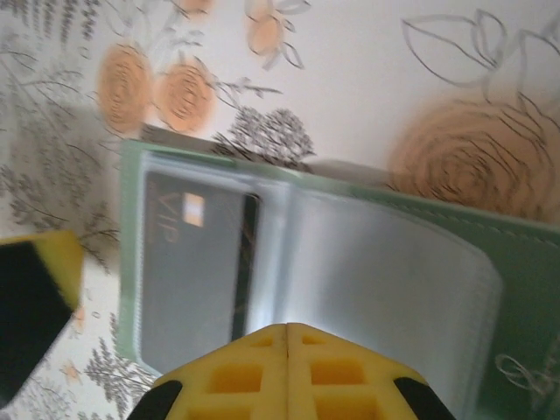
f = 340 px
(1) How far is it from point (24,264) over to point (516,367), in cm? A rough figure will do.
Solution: 16 cm
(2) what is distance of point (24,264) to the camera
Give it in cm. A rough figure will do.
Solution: 12 cm
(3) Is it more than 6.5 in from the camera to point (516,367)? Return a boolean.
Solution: false
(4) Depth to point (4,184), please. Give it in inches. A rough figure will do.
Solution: 9 in
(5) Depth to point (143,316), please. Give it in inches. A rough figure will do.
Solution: 6 in
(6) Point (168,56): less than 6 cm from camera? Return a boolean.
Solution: false
